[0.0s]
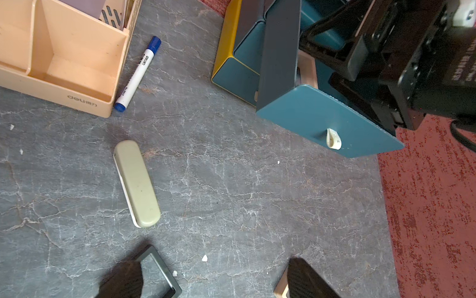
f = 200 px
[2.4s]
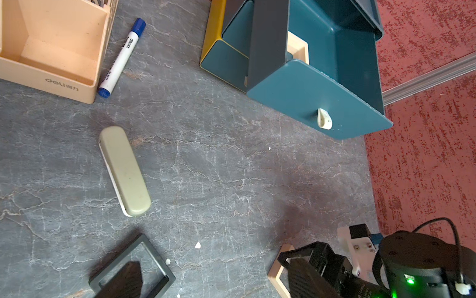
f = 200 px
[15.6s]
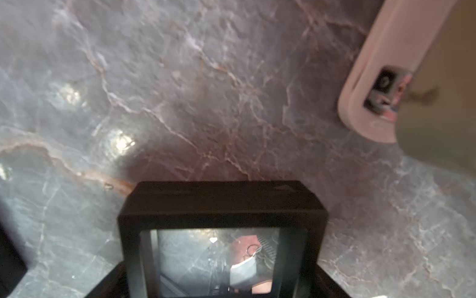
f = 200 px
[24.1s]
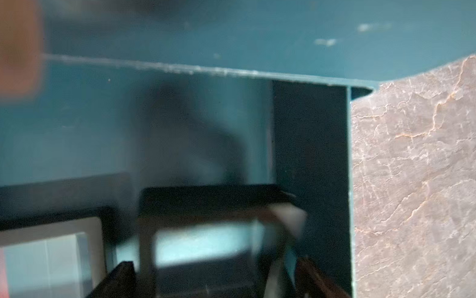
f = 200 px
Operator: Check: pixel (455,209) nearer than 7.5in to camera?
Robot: no
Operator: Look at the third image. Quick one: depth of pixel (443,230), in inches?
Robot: roughly 4.4in
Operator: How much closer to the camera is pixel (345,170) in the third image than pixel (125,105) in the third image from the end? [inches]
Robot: 7.6in
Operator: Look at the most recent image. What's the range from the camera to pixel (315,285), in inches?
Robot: roughly 3.1in
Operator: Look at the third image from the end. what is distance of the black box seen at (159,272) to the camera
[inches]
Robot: roughly 10.1in
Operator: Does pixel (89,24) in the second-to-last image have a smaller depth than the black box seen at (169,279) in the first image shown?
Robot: yes
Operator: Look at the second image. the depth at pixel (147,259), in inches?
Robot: roughly 9.9in
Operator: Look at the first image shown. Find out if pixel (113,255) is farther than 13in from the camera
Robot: no
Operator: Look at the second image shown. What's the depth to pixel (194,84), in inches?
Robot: roughly 14.7in
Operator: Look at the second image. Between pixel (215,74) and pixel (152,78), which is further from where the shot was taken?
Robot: pixel (215,74)
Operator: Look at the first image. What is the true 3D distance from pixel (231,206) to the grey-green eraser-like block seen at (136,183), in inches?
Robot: roughly 6.7in
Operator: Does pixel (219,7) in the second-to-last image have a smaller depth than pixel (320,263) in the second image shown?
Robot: yes
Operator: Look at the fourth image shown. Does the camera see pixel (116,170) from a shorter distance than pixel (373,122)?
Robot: yes
